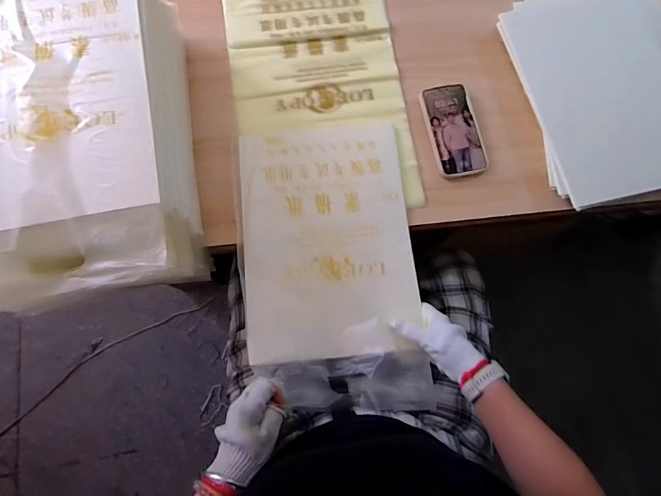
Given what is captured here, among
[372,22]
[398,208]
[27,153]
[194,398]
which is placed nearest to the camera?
[27,153]

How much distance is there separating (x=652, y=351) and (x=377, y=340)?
1.434 m

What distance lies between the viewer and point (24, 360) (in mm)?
1355

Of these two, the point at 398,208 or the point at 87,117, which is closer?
the point at 87,117

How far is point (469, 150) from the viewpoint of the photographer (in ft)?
2.187

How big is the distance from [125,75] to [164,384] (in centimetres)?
110.5

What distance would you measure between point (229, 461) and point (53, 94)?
50.4 cm

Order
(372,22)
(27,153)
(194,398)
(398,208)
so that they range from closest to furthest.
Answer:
1. (27,153)
2. (398,208)
3. (372,22)
4. (194,398)

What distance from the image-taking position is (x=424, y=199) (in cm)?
65.8

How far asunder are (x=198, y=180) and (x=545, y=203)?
1.859 ft

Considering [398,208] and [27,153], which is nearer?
[27,153]

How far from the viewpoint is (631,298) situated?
148.1 cm

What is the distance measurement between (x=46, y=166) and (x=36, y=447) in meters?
1.269

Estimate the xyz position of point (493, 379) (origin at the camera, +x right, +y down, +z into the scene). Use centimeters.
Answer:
(20.8, 16.7, 51.0)

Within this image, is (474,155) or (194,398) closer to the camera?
(474,155)

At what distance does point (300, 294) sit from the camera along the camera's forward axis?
0.581m

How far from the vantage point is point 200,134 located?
2.216 ft

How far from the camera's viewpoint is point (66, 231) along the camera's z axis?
479mm

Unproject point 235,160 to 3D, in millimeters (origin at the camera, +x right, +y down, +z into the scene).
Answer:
(-158, -146, 665)

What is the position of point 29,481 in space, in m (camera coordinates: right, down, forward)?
(-0.969, 0.750, 1.288)

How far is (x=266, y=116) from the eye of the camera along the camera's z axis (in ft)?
2.234

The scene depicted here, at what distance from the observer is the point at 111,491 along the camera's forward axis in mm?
1294

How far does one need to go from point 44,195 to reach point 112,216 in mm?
85
